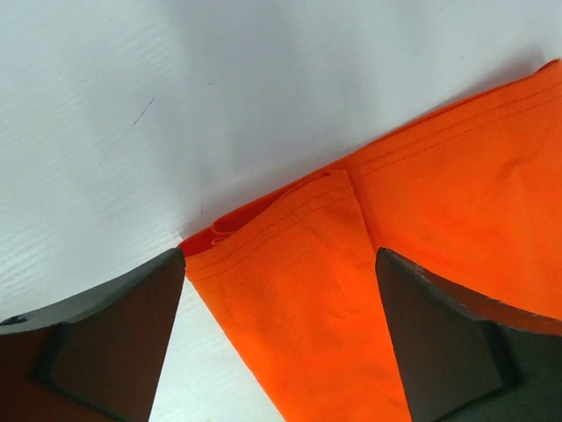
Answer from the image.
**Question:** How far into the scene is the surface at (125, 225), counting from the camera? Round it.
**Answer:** Its depth is about 19 centimeters.

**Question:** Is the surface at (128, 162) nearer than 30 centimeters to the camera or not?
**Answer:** Yes

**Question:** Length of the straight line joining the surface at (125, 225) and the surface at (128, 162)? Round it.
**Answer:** Straight line: 4 centimeters.

